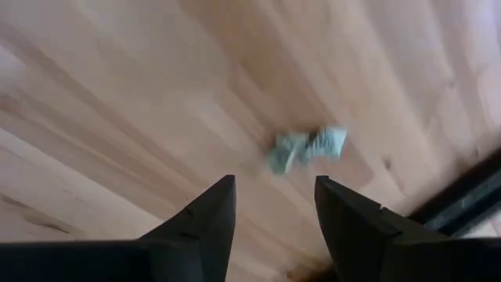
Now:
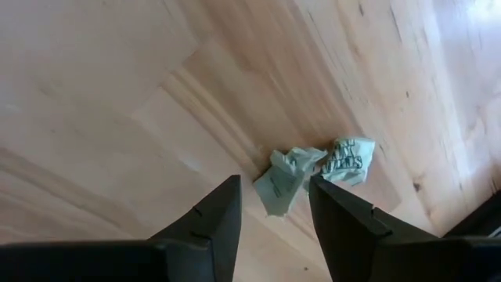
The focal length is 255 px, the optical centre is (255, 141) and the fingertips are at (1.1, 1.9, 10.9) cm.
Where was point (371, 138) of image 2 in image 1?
[345, 127]
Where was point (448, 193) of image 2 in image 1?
[416, 172]
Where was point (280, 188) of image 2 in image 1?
[281, 157]
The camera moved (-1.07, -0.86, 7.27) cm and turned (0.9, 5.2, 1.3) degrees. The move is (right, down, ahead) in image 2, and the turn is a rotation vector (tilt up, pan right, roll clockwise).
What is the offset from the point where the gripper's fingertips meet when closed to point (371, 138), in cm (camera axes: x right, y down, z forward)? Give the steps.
In image 1: (345, 127)
Lens distortion: small
Corrected for the turn = (345, 127) rotated by (-0.9, -5.2, -1.3) degrees = (319, 130)
Shift in x = 319 - 371 = -52 px
Pixels from centre = 319 - 255 = 64 px
Depth = (focal length * move right - pixels from centre * move ahead) / shift = (255 * (-1.07) - 64 * 7.27) / (-52) = (-272.85 - 465.28) / (-52) = -738.13 / (-52) = 14.2 cm
Right of the camera = (x - centre x) * depth / focal length = (371 - 255) * 14.2 / 255 = 6.5 cm
Down from the camera = (y - centre y) * depth / focal length = (138 - 141) * 14.2 / 255 = -0.2 cm
Offset = (right, down, depth) - fingertips = (6.5, -0.2, 14.2) - (1.1, 1.9, 10.9) = (5.4, -2.1, 3.3) cm
Would the fingertips close on that exact spot? no
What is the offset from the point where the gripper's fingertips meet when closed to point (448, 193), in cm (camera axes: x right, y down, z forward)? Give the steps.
In image 1: (416, 172)
Lens distortion: small
Corrected for the turn = (416, 172) rotated by (-0.9, -5.2, -1.3) degrees = (386, 171)
Shift in x = 386 - 448 = -62 px
Pixels from centre = 386 - 255 = 131 px
Depth = (focal length * move right - pixels from centre * move ahead) / shift = (255 * (-1.07) - 131 * 7.27) / (-62) = (-272.85 - 952.37) / (-62) = -1225.22 / (-62) = 19.8 cm
Right of the camera ~ 15.3 cm
Down from the camera ~ 4.1 cm
Offset = (right, down, depth) - fingertips = (15.3, 4.1, 19.8) - (1.1, 1.9, 10.9) = (14.2, 2.2, 8.9) cm
Would the fingertips close on that exact spot? no
